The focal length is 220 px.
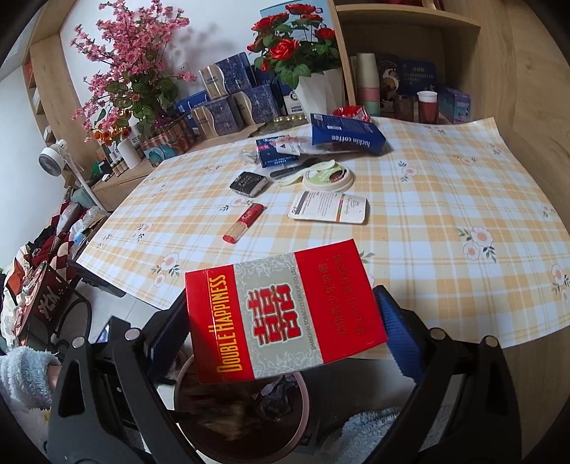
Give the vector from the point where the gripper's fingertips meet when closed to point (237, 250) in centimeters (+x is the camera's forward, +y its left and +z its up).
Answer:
(18.3, 7.1, 0.5)

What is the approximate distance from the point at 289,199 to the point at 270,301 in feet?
0.94

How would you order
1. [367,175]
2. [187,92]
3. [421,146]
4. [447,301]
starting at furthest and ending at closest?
[187,92] → [421,146] → [367,175] → [447,301]

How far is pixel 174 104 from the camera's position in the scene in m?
0.94

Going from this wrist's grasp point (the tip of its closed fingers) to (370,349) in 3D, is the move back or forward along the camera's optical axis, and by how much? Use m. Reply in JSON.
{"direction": "forward", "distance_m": 0.044}

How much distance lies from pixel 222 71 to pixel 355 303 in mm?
942

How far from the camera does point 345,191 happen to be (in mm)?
346

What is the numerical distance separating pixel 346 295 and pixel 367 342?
0.079ft

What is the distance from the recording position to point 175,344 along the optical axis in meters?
0.08

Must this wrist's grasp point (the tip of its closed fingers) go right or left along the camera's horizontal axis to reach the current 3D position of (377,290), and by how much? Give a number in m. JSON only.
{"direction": "right", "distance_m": 0.046}

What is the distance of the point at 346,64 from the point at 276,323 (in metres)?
0.60

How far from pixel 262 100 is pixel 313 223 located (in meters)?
0.70

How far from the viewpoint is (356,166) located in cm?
39.5

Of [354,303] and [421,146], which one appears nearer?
[354,303]

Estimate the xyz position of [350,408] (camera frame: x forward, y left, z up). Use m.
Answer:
(0.444, -0.183, -0.508)

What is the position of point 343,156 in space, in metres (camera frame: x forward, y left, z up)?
(0.431, -0.121, 0.152)

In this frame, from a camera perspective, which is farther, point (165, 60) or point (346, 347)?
point (165, 60)

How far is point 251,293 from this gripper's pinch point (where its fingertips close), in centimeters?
3.9

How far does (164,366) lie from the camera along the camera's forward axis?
0.06m

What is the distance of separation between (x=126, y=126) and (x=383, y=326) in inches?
57.18

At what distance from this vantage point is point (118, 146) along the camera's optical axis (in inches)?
39.05

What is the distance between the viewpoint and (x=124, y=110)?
0.86 meters

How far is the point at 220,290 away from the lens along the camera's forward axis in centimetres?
9.5

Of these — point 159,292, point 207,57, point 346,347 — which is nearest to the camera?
point 346,347

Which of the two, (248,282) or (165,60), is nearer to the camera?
(248,282)

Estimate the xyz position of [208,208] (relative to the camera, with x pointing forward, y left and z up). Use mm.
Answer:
(415, 153, 39)

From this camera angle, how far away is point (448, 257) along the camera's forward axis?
0.21m
